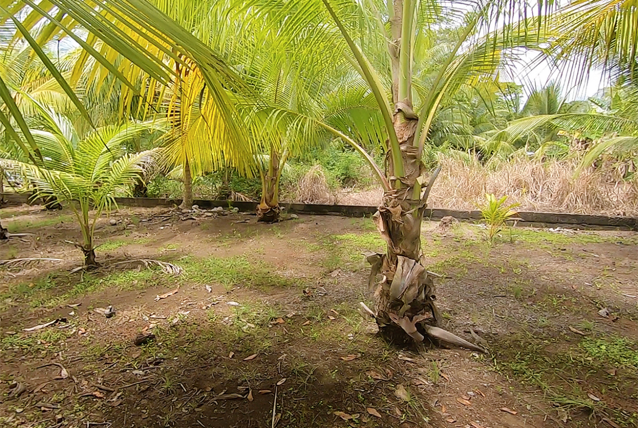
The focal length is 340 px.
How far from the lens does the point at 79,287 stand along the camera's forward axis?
2.56 m

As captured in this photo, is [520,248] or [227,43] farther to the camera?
[520,248]

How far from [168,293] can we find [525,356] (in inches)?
88.4

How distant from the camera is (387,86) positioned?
2.68 m

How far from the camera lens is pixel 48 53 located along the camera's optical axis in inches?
109

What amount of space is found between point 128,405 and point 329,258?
2147mm

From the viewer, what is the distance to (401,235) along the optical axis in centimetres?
178

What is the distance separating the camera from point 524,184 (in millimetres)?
5391

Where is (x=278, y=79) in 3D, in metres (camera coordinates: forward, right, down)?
(2.38, -0.28, -0.94)

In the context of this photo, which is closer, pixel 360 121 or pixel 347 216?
pixel 360 121

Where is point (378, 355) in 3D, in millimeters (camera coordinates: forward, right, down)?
(1709, 300, 711)

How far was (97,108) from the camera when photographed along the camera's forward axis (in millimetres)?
5617

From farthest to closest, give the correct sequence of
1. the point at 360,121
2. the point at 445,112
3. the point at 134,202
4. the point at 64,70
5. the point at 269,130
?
the point at 445,112
the point at 134,202
the point at 64,70
the point at 360,121
the point at 269,130

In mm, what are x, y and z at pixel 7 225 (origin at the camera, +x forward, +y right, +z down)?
(4742, -4331, 159)

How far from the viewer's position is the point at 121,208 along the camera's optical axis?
20.1ft

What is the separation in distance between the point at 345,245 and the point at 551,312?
201 cm

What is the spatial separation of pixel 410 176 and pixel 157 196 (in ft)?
20.4

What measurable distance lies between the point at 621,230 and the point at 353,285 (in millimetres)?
3896

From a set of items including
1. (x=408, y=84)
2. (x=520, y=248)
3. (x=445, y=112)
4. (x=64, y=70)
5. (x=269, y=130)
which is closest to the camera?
(x=408, y=84)

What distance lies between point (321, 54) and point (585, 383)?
2.09 metres

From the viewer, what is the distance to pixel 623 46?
2.03m

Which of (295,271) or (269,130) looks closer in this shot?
(269,130)

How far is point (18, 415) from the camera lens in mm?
1294
